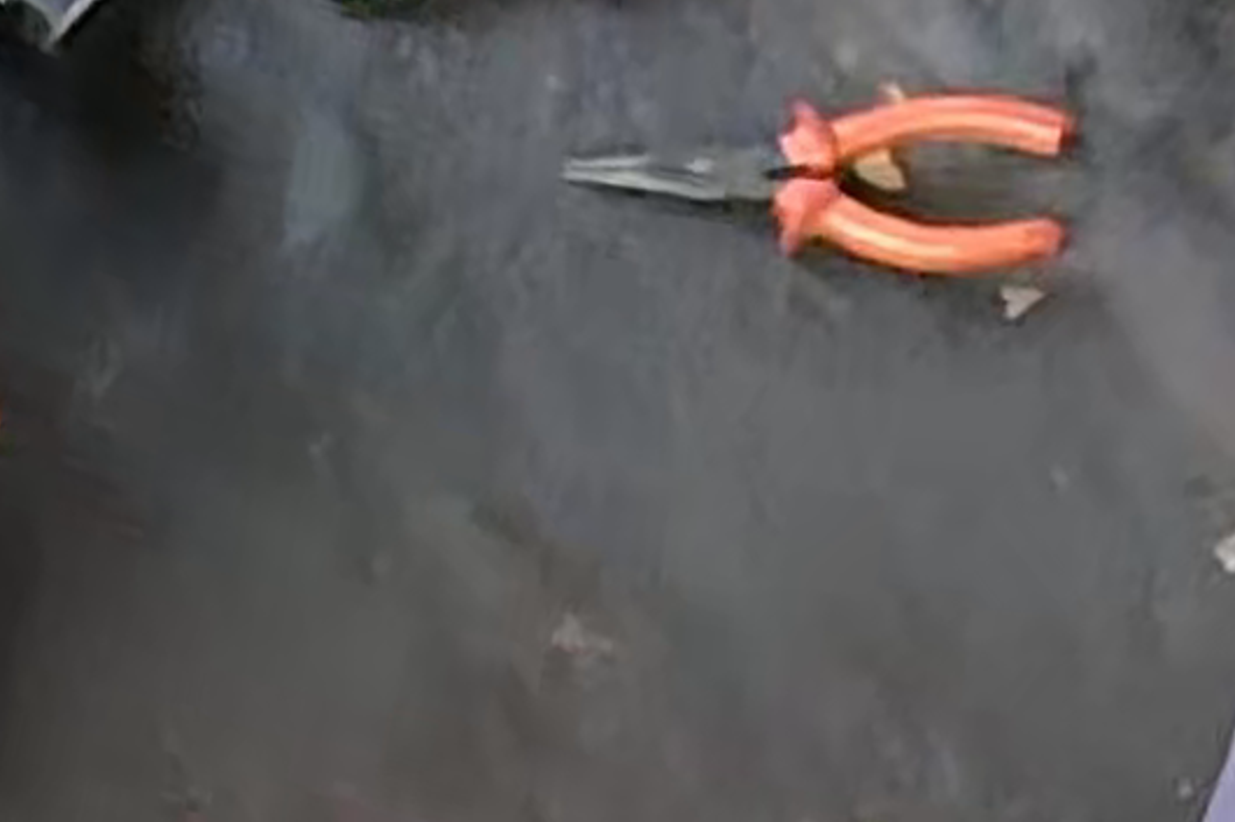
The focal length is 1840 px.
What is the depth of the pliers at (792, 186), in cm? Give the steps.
Edge pixels: (572, 160), (1056, 160)
Real size across the line of sight: about 15.8 cm
Size in pixels = 1056 - 572 = 484 px
Distance from the camera = focal length * real size / size in pixels = 1840 * 15.8 / 484 = 60.1 cm
